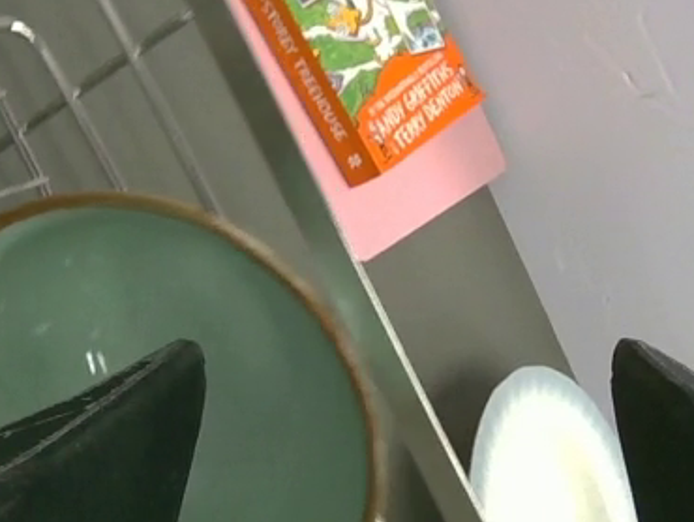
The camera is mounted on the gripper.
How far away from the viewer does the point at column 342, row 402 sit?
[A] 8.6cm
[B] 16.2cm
[B] 16.2cm

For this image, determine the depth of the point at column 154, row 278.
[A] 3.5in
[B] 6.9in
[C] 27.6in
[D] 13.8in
[B] 6.9in

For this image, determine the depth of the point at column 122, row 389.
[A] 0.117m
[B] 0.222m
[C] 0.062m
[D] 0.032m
[A] 0.117m

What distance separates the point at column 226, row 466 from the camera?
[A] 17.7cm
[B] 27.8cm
[A] 17.7cm

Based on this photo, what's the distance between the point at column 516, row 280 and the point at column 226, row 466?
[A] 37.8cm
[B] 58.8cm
[A] 37.8cm

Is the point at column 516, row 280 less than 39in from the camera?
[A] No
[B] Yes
[B] Yes

